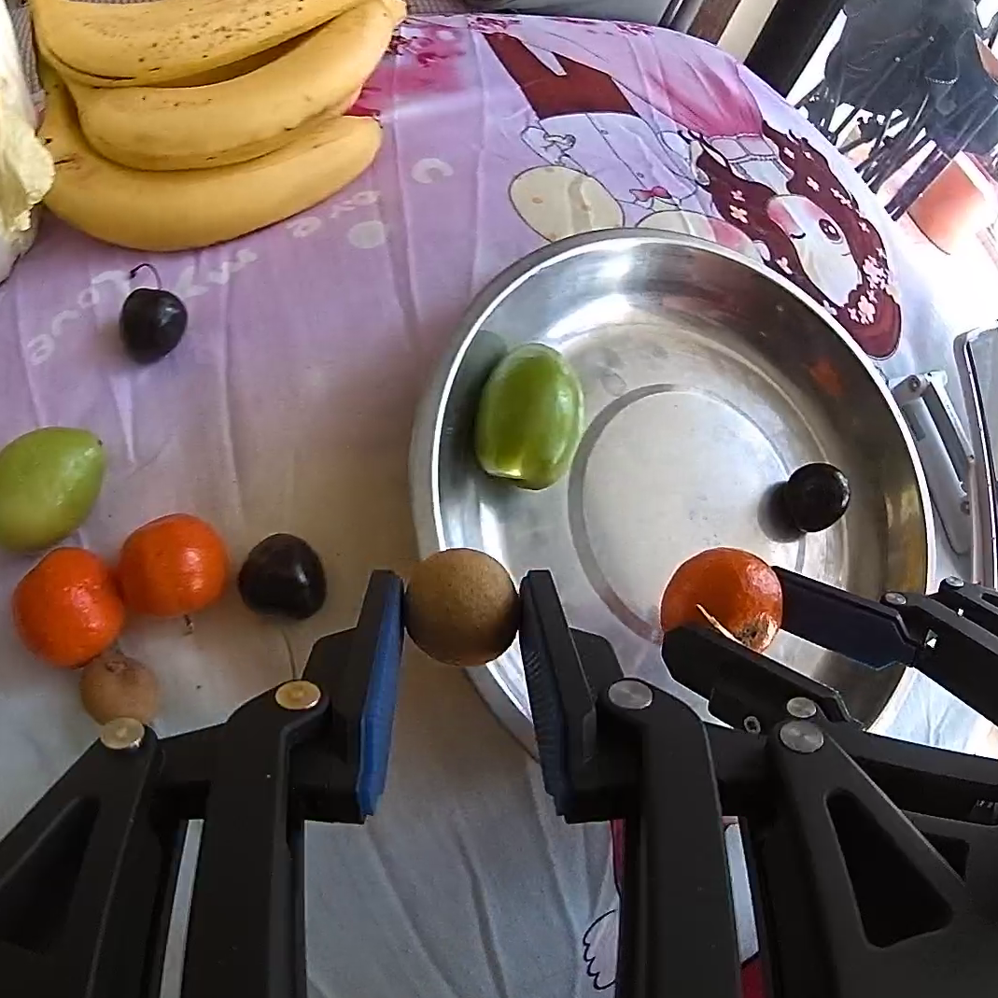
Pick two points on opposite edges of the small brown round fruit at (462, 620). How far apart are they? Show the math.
Physical span ≈ 2.5 cm
Endpoints: (461, 667), (464, 548)
Apparent span = √((464 − 461)² + (667 − 548)²) = 119 px
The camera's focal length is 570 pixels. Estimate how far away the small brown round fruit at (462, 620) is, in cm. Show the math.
Depth = focal length × physical span / apparent span = 570 × 2.5 / 119 = 12.0 cm
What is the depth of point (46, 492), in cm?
15.1
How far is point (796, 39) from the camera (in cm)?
62.3
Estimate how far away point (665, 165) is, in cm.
30.2
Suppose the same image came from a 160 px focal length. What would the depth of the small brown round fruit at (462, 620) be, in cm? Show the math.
Depth = focal length × physical span / apparent span = 160 × 2.5 / 119 = 3.4 cm
